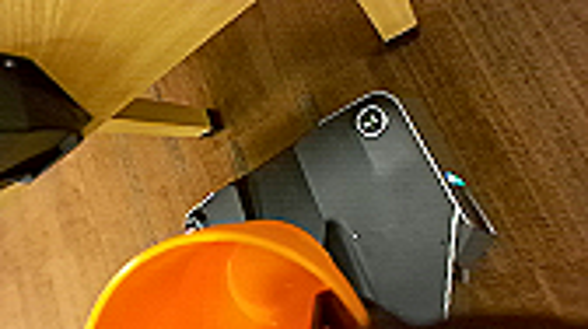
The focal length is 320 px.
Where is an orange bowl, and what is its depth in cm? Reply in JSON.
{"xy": [218, 285], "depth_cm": 16.2}
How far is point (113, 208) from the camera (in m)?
1.528
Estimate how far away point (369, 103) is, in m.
0.565
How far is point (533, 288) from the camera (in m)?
0.680
